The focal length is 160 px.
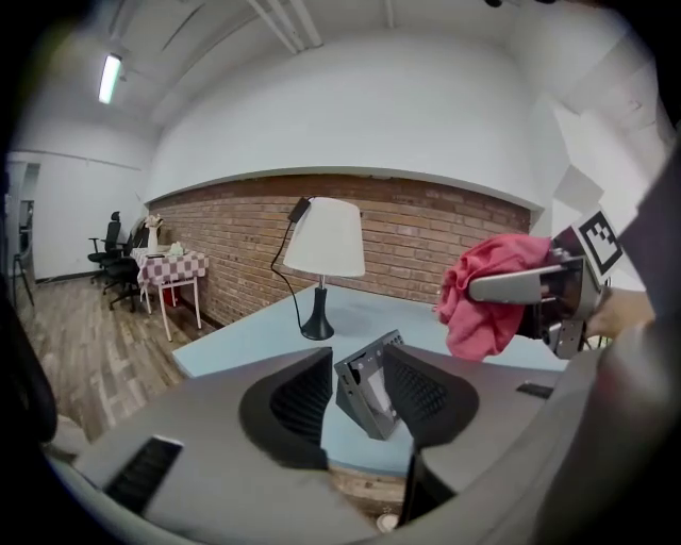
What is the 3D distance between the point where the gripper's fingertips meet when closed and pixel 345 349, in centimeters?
32.6

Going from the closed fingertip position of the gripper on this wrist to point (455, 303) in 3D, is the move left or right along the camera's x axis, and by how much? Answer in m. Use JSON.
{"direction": "right", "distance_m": 0.123}

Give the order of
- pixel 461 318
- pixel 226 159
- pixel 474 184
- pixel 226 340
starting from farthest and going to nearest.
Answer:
pixel 226 159 > pixel 474 184 > pixel 226 340 > pixel 461 318

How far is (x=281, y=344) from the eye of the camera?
36.8cm

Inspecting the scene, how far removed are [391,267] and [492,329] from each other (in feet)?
2.467

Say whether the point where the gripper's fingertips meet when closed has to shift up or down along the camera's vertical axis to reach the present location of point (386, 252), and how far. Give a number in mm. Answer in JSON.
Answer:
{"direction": "up", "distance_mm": 139}

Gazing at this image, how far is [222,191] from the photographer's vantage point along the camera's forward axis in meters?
1.127

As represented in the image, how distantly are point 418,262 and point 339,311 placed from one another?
524 millimetres

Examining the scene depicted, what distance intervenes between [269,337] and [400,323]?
0.458 m

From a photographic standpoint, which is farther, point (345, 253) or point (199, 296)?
point (199, 296)

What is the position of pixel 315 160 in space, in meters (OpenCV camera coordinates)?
(-0.184, -0.604, 0.790)

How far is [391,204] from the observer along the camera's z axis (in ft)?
2.813

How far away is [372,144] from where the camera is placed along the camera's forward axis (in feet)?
2.337

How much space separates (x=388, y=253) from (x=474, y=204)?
0.585 m

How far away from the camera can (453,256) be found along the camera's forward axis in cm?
80.5

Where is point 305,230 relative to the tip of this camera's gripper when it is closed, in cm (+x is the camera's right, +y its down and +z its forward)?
(-10.3, -13.8, 23.7)

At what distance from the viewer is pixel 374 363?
230 mm

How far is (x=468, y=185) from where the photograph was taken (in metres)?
0.661

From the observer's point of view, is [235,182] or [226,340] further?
[235,182]

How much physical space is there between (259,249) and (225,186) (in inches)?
28.81

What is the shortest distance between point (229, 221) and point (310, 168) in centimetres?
84.0

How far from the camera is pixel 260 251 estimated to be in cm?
106.6

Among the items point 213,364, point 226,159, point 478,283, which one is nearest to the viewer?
point 478,283

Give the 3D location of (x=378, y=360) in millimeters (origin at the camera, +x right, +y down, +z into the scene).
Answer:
(49, 150, 238)

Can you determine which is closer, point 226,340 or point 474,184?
point 226,340

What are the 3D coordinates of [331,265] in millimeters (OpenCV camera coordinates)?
(-36, -5, 338)

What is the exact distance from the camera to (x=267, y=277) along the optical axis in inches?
41.91
